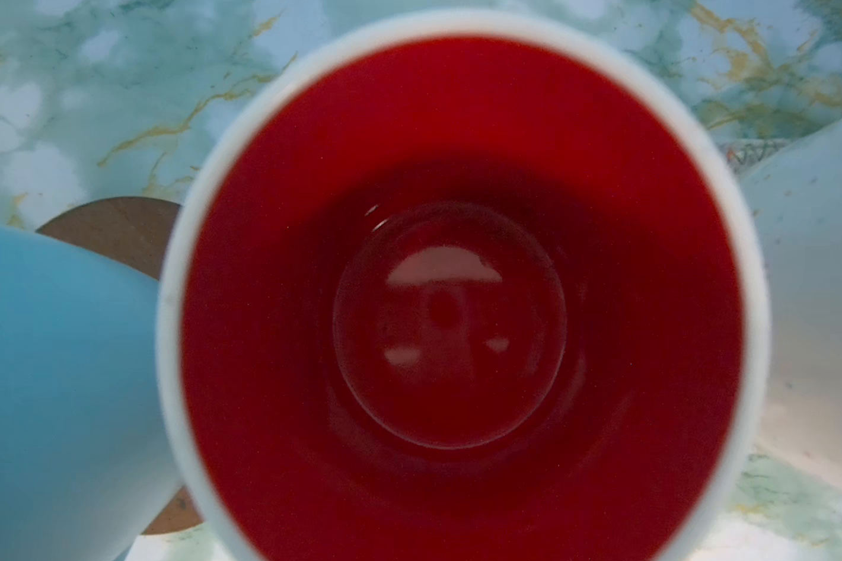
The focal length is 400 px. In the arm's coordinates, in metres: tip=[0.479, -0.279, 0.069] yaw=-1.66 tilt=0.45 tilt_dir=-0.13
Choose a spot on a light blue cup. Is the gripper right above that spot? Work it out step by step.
Light blue cup: pixel (11, 466)
Spot straight below the gripper: (430, 471)
Gap right in the picture ~ -0.060 m
Gap up in the picture ~ 0.034 m
Picture right, in the arm's axes = (cos(yaw), sin(yaw)) = (cos(-1.66), sin(-1.66)) = (-0.089, -0.996)
Picture up, in the arm's axes = (-sin(yaw), cos(yaw)) = (0.996, -0.089)
Move = gap right * picture right + gap up * picture up = -0.060 * (-0.089, -0.996) + 0.034 * (0.996, -0.089) = (0.039, 0.057) m
Goal = tip + move = (0.479, -0.279) + (0.039, 0.057) = (0.518, -0.222) m
Distance to move = sqrt(0.039**2 + 0.057**2) = 0.069 m
Lined up (within 0.02 m)? 0.069 >= 0.02, so no
